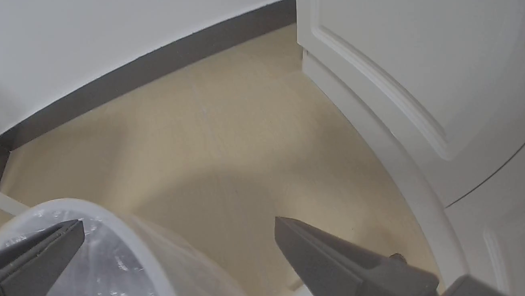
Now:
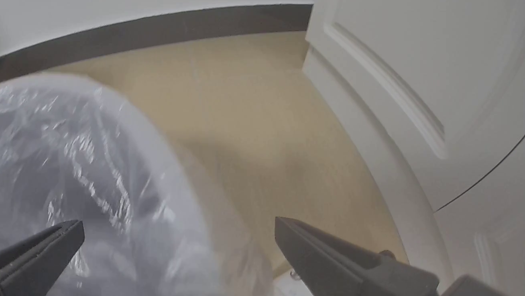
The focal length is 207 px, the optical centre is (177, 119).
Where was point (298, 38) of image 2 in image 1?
[292, 35]
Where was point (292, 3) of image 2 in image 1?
[277, 1]
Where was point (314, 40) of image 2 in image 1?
[306, 44]
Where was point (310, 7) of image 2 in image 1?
[294, 3]
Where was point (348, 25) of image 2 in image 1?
[335, 27]
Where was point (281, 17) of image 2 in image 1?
[270, 17]
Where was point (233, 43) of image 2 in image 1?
[230, 57]
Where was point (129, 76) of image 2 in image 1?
[140, 116]
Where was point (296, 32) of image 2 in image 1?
[289, 26]
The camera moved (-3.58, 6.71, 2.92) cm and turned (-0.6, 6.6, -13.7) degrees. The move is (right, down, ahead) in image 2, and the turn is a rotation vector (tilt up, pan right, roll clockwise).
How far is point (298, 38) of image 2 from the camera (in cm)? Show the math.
Match in image 1: (292, 35)
Lens distortion: too large to triangulate
Estimated depth ~ 56.6 cm
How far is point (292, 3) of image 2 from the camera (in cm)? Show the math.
Match in image 1: (277, 1)
Lens distortion: too large to triangulate
Estimated depth ~ 52.7 cm
